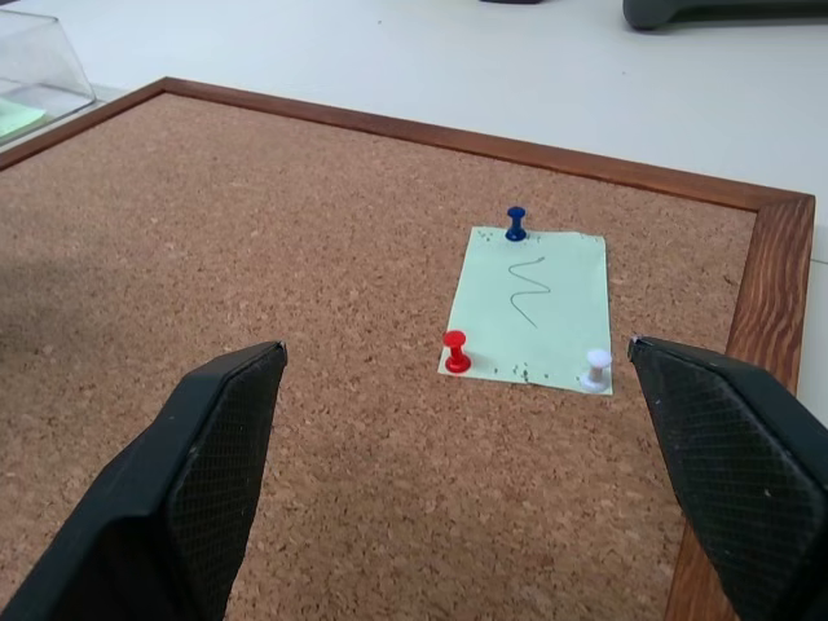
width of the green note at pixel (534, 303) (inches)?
2.0 in.
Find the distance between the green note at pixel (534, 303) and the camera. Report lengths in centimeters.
17.1 cm.
